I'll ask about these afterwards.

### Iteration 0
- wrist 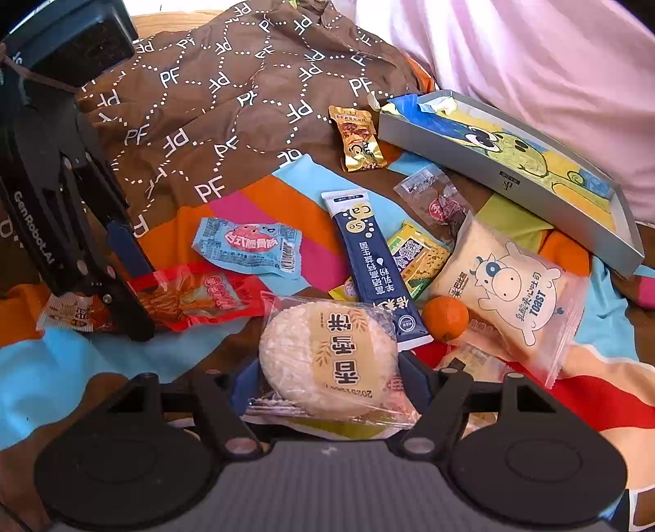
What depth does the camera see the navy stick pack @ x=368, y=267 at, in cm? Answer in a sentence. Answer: The navy stick pack @ x=368, y=267 has a depth from the camera of 23.2 centimeters.
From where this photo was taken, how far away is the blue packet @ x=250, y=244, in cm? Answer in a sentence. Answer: Looking through the camera, the blue packet @ x=250, y=244 is about 23.6 centimeters away.
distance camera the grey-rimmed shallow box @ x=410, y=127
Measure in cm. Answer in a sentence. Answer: From the viewpoint of this photo, the grey-rimmed shallow box @ x=410, y=127 is 29.4 centimeters away.
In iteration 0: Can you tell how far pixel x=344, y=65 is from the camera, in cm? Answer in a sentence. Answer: The estimated depth of pixel x=344, y=65 from the camera is 34.8 centimeters.

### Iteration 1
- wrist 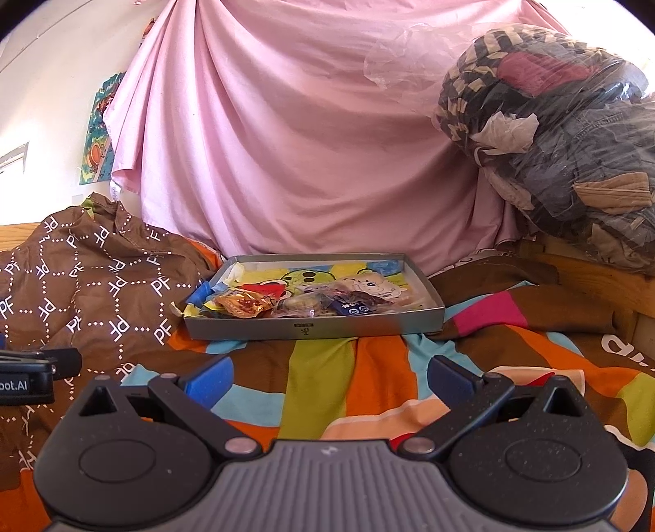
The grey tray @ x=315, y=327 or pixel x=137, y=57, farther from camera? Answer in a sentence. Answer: In this photo, of the grey tray @ x=315, y=327 and pixel x=137, y=57, the more distant one is pixel x=137, y=57.
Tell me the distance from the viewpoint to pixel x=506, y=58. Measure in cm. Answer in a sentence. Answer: The camera sees pixel x=506, y=58 at a depth of 29.9 centimeters.
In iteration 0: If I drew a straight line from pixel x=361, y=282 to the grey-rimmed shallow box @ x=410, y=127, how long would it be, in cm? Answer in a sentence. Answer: The segment joining pixel x=361, y=282 and the grey-rimmed shallow box @ x=410, y=127 has a length of 19.5 centimeters.
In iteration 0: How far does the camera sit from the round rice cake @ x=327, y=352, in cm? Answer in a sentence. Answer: The distance from the camera to the round rice cake @ x=327, y=352 is 13.3 centimeters.
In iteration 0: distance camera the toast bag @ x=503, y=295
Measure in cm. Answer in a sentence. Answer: The distance from the camera to the toast bag @ x=503, y=295 comes out to 20.9 centimeters.
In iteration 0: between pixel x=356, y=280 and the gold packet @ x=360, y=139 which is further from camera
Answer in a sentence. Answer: Comparing how far pixel x=356, y=280 and the gold packet @ x=360, y=139 are from the camera, the farther is the gold packet @ x=360, y=139.
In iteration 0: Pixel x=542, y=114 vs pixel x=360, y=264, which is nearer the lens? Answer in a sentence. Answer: Depth-wise, of pixel x=542, y=114 and pixel x=360, y=264, the nearer is pixel x=360, y=264.
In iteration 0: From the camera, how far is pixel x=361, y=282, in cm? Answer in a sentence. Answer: Seen from the camera, pixel x=361, y=282 lies at a depth of 22.6 centimeters.
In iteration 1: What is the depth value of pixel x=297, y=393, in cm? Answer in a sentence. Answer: Measured from the camera, pixel x=297, y=393 is 30.9 centimeters away.
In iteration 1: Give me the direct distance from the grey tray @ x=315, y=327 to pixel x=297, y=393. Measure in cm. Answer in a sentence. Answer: In the real scene, the grey tray @ x=315, y=327 and pixel x=297, y=393 are separated by 9.0 centimeters, point to point.
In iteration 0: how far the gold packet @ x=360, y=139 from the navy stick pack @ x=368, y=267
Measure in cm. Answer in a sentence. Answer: The Euclidean distance from the gold packet @ x=360, y=139 to the navy stick pack @ x=368, y=267 measures 18.9 centimeters.
